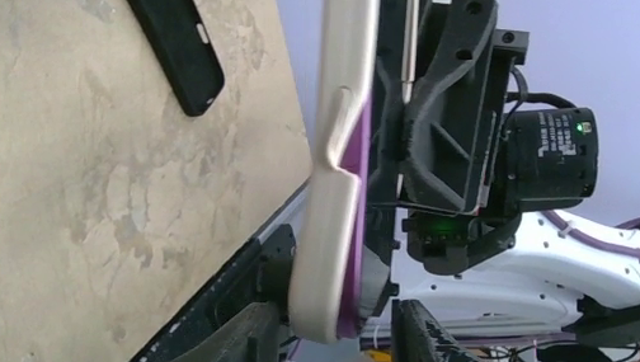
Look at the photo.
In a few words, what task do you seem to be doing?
Handling a phone case
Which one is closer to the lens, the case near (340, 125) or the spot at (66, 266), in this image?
the case near (340, 125)
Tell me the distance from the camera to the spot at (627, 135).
26.9 inches
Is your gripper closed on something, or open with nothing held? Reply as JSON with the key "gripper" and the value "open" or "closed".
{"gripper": "closed"}
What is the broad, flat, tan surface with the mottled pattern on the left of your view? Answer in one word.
Table
